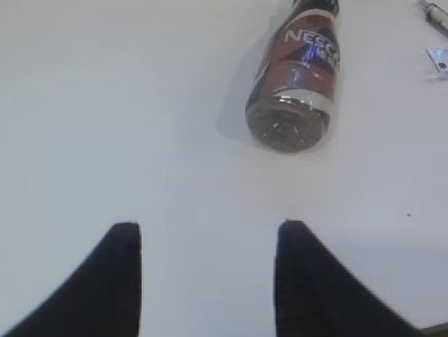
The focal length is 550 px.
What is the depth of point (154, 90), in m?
0.435
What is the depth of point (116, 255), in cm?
10.0
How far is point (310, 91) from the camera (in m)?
0.365
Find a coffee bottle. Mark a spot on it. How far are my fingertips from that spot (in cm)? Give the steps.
Where the fingertips would meet: pixel (208, 261), depth ≈ 12.0 cm
Coffee bottle: pixel (290, 103), depth ≈ 36.2 cm
Forward = object depth − fingertip depth = 36.2 − 12.0 = 24.2 cm
Right of the fingertips ≈ 5.9 cm
Down from the fingertips ≈ -4.0 cm
Distance = √(forward² + right² + down²) = √(24.2² + 5.9² + (-4.0)²) = 25.2 cm
